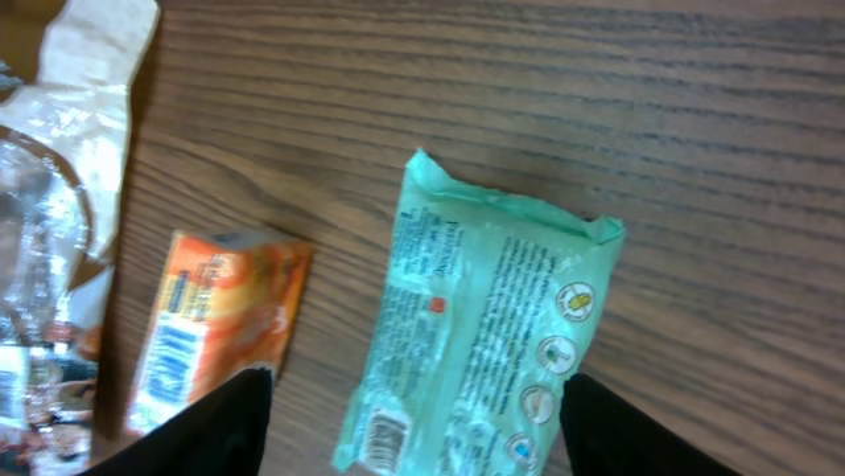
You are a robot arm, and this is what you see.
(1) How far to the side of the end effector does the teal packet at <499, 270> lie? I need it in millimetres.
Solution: 26 to the right
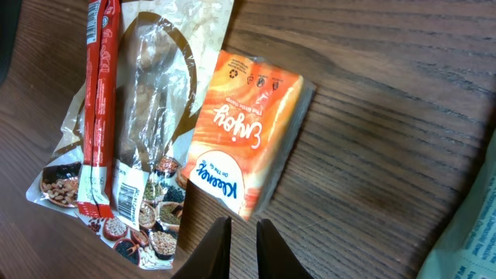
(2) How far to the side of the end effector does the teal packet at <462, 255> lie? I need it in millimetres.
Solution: 78 to the right
